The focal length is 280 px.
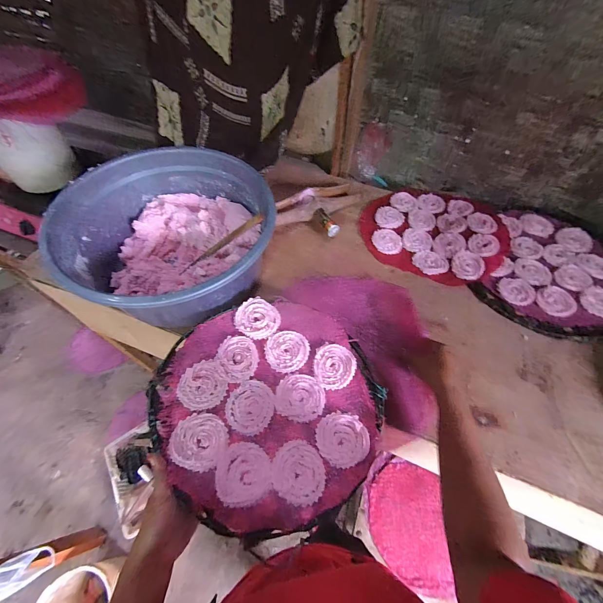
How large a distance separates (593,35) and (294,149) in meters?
0.749

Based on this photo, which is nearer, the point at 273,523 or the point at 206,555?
the point at 273,523

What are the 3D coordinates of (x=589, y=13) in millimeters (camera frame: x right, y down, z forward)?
(581, -581, 571)

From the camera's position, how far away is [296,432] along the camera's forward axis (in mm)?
424

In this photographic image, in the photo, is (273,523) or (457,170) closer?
(273,523)

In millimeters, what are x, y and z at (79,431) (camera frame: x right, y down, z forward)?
(-1072, 627, 1367)

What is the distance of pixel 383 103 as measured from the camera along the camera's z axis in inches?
33.01

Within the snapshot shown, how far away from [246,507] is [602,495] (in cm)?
55.3

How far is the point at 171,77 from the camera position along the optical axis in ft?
2.447

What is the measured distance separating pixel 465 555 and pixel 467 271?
0.545 m

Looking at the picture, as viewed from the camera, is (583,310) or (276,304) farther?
(583,310)

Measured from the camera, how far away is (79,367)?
5.044 ft

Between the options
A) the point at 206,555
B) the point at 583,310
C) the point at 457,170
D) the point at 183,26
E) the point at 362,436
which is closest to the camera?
the point at 362,436

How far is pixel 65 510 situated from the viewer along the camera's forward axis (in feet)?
3.922

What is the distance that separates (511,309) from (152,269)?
2.535 feet

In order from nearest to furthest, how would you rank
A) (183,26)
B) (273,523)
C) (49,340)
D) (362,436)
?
(273,523) < (362,436) < (183,26) < (49,340)

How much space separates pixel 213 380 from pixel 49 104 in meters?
0.899

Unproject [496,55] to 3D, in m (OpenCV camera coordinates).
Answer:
(0.468, -0.592, 0.681)

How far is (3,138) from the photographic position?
77.3 centimetres

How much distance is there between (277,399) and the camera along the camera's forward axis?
0.447 meters

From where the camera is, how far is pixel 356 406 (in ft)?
1.471

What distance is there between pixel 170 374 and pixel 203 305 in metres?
0.133

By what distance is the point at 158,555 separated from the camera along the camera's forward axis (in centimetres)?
34.2
